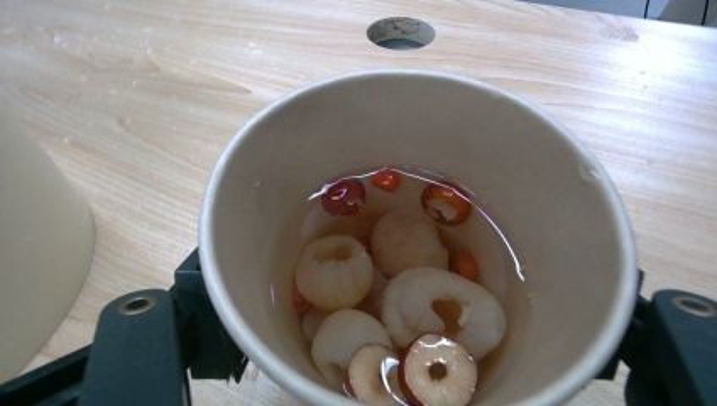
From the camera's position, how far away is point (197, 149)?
193 millimetres

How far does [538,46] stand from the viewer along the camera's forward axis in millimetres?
253

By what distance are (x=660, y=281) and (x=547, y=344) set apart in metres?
0.104

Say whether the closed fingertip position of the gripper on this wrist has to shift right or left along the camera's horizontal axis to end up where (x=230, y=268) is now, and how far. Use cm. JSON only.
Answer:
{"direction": "left", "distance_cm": 3.4}

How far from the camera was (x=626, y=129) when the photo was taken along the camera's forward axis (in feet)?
0.648

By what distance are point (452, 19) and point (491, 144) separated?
0.224 meters

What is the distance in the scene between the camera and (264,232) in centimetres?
9.2

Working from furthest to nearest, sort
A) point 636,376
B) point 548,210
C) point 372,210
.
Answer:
point 372,210 > point 548,210 > point 636,376

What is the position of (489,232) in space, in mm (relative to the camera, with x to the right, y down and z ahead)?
(39, 9, 110)

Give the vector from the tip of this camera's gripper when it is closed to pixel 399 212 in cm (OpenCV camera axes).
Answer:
(0.5, -0.3, 0.7)

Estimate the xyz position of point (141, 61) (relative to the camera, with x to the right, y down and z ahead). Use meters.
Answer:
(-0.148, -0.096, 0.250)

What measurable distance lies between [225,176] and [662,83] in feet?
0.878

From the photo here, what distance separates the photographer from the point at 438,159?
0.115 metres

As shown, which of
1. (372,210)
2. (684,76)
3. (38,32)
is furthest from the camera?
(38,32)

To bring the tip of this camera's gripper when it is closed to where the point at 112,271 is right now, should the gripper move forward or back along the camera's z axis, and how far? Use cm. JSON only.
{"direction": "forward", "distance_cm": 3.6}

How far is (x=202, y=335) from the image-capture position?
2.87 inches

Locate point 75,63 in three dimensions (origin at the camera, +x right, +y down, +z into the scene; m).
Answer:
(-0.194, -0.096, 0.250)

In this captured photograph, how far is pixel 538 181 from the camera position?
9.1cm

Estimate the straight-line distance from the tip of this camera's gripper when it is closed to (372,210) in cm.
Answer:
1.0

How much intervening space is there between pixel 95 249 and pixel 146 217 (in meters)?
0.023

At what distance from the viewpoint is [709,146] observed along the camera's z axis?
0.188 m

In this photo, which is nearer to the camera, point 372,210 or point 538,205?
point 538,205

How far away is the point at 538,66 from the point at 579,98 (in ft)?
0.123

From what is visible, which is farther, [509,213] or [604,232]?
[509,213]

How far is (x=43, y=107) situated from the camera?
0.219 metres

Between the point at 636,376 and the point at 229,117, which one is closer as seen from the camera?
the point at 636,376

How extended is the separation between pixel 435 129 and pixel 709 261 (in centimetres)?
13.3
